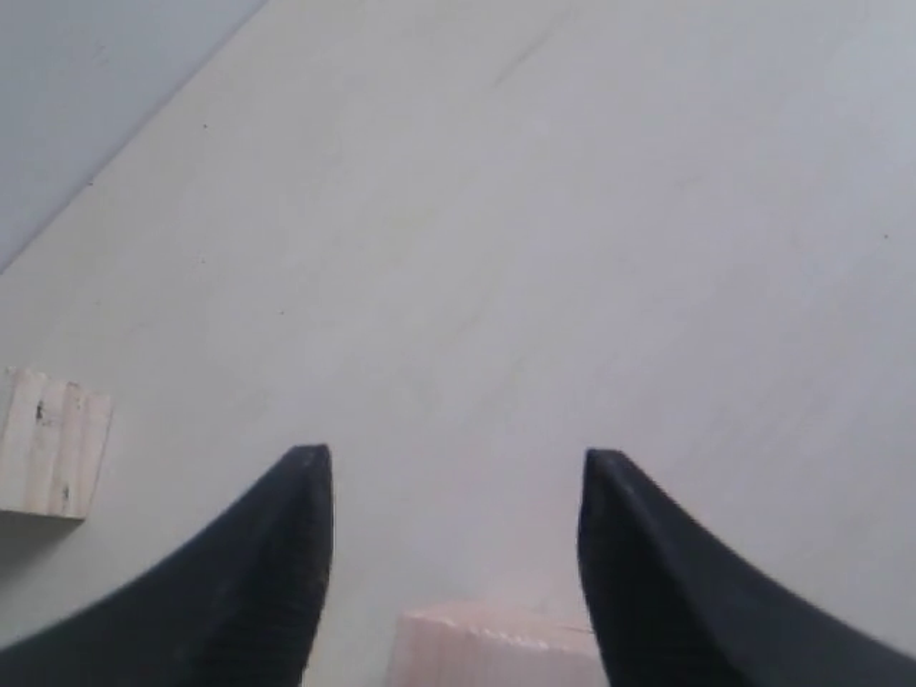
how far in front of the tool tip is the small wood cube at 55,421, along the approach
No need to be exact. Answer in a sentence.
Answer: The approach depth from the fingertips to the small wood cube at 55,421 is about 13cm.
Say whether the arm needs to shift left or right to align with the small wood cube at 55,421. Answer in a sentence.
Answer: The small wood cube at 55,421 lies to the gripper's left.
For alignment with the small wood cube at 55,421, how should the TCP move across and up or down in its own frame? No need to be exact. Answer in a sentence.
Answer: To line the gripper up with the small wood cube at 55,421 in its own frame, it should move 15cm left and 6cm down.
